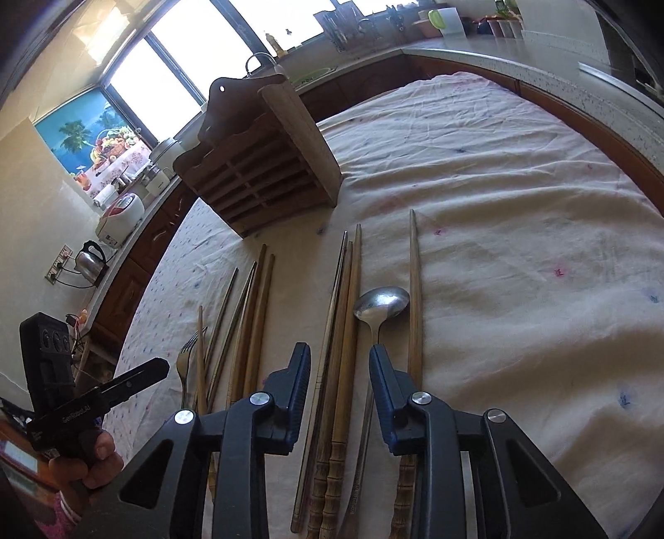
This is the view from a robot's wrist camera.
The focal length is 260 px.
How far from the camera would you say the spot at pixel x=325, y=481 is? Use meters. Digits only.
0.105
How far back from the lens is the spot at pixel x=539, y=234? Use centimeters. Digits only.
12.6
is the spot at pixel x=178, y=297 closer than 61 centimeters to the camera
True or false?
True
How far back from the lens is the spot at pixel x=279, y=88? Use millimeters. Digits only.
179
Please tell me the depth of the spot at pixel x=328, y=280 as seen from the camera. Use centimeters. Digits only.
19.5
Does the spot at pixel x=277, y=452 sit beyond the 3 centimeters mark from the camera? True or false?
True
